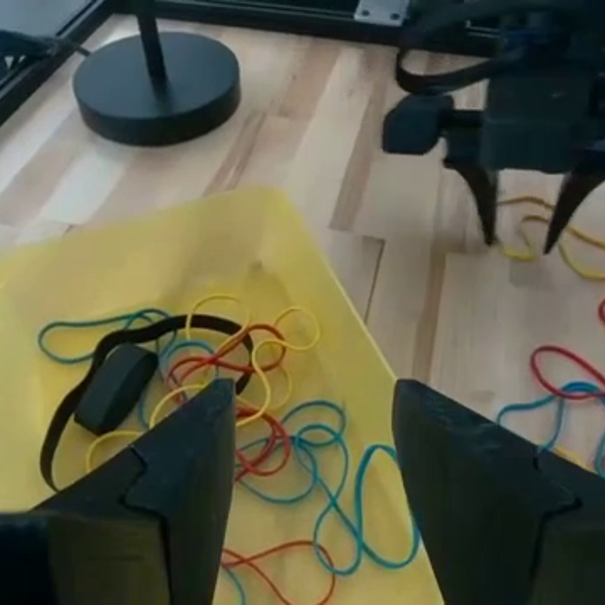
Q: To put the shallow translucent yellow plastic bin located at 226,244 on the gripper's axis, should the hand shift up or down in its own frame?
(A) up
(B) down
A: B
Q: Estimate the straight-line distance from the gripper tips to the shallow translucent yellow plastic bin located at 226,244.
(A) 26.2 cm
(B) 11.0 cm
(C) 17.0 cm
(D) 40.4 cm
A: A
